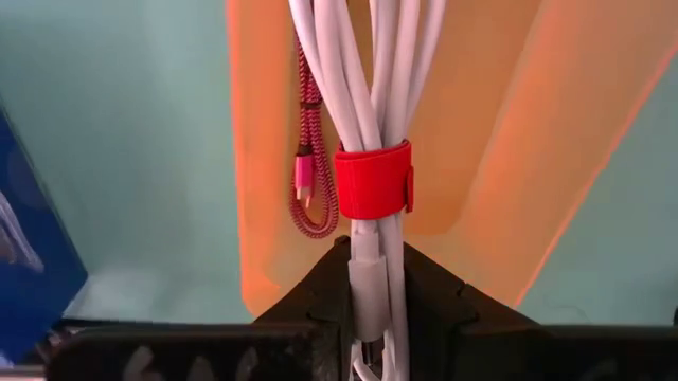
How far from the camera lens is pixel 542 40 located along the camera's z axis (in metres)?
0.166

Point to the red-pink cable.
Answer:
(309,170)

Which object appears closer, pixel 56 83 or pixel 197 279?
pixel 56 83

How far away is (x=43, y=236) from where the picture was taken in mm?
220

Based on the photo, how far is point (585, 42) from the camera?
0.549ft

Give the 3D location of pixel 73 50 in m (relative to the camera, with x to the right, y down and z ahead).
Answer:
(-0.132, -0.070, 0.166)

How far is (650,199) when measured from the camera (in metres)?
0.213

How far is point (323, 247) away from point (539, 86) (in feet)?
0.505

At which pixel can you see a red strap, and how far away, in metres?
(373,183), 0.077 metres

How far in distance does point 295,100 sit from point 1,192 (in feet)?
0.577

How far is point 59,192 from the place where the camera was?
20.6cm

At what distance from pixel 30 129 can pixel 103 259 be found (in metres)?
0.094

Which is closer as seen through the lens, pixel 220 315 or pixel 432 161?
pixel 432 161

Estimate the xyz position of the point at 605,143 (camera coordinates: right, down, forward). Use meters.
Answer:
(0.150, -0.029, 0.194)

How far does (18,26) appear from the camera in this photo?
161 millimetres

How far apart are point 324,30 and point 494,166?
0.526ft

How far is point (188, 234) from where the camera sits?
0.735 feet

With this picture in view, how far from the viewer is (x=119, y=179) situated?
0.665ft

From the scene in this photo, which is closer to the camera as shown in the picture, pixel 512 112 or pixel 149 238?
pixel 512 112
